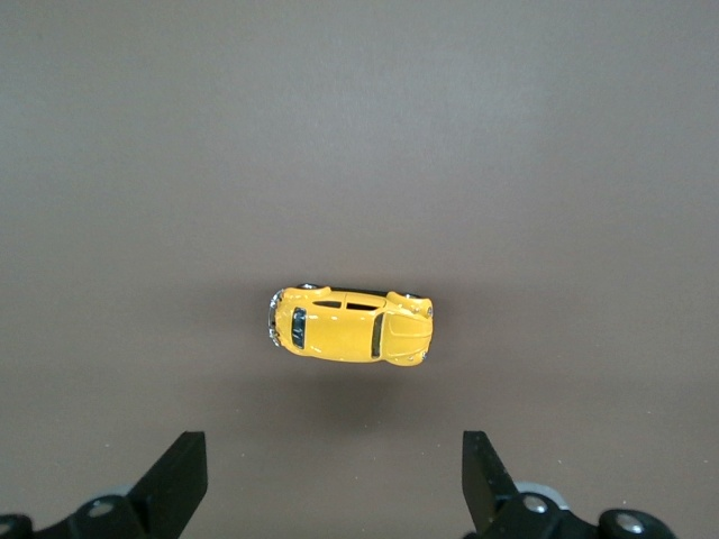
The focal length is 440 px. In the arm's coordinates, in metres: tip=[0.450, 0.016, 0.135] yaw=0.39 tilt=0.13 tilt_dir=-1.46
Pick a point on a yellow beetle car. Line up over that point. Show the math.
Yellow beetle car: at (338, 325)
Going straight down, the gripper lands at: (352, 338)
Gap right in the image ~ -0.008 m
Gap up in the image ~ 0.009 m
Image right, in the arm's axes = (cos(yaw), sin(yaw)) = (cos(0.39), sin(0.39)) = (0.925, 0.380)
Image up, in the arm's axes = (-sin(yaw), cos(yaw)) = (-0.380, 0.925)
Move = gap right * image right + gap up * image up = -0.008 * (0.925, 0.380) + 0.009 * (-0.380, 0.925) = (-0.011, 0.005) m
Goal = tip + move = (0.450, 0.016) + (-0.011, 0.005) = (0.439, 0.021) m
Length of the move = sqrt((-0.011)**2 + 0.005**2) = 0.012 m
Lined up already (within 0.02 m)? 0.012 < 0.02, so yes
